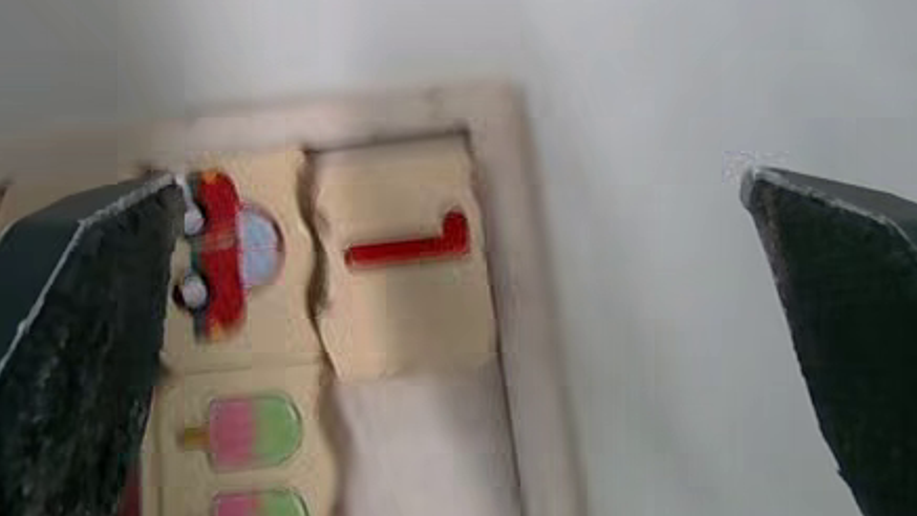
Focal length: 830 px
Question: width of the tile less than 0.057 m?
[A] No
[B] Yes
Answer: B

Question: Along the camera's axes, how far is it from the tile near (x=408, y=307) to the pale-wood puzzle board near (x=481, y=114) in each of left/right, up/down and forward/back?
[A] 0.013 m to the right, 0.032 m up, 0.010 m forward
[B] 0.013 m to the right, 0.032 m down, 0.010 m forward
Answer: A

